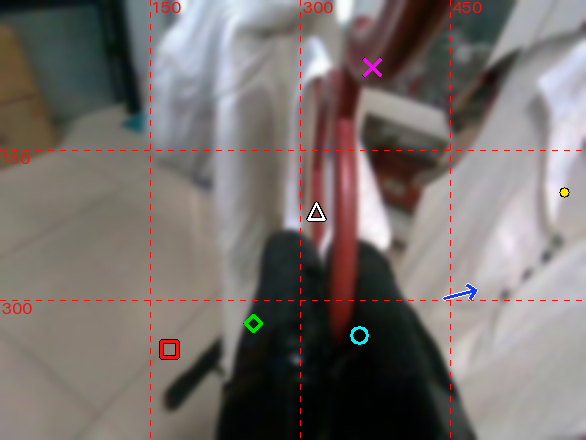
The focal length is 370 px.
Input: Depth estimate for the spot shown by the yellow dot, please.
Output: 12.7 inches or so.
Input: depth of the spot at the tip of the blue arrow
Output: Around 16.0 inches.
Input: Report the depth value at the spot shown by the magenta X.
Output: Approximately 2.3 inches.
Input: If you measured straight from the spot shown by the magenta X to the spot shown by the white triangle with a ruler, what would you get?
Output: I get 3.0 inches.
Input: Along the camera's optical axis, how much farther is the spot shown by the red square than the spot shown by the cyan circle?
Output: My estimate is 32.6 inches.
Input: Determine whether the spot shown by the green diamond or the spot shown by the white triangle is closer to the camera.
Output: The spot shown by the green diamond, it seems.
